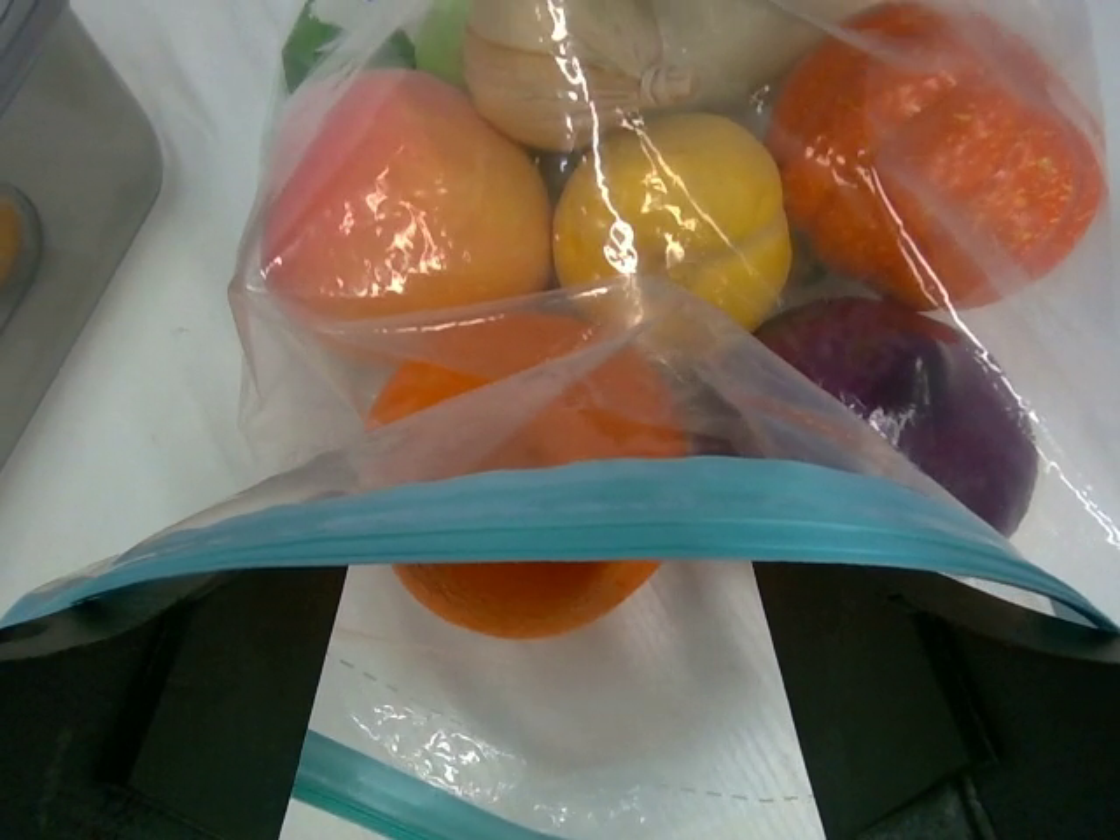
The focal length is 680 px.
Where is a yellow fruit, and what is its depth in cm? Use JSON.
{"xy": [674, 200], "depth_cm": 15.4}
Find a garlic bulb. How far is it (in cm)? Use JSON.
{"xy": [557, 70], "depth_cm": 15.5}
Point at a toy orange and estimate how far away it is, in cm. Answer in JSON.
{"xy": [499, 350], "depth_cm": 15.1}
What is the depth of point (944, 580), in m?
0.10
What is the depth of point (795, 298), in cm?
16.6
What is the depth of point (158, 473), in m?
0.21
